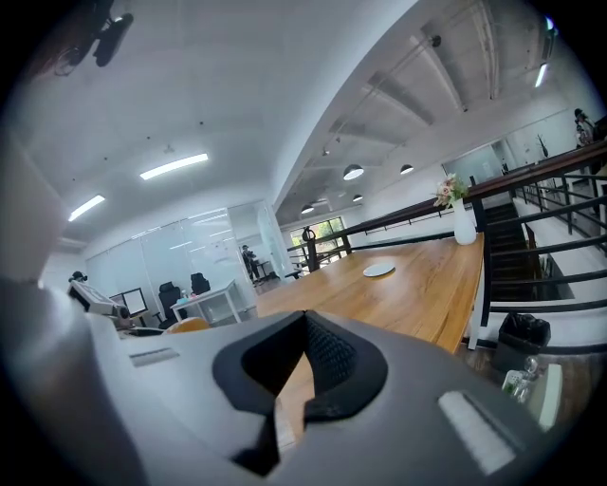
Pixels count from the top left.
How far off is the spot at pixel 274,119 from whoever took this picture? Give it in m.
It's about 2.09 m away.
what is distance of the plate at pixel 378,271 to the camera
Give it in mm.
That's 642 mm.
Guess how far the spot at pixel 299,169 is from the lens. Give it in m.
It's roughly 2.24 m from the lens.
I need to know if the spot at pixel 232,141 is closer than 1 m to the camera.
No
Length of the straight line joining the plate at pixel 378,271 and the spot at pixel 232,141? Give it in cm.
Around 351 cm.
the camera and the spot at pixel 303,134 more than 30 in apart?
Yes
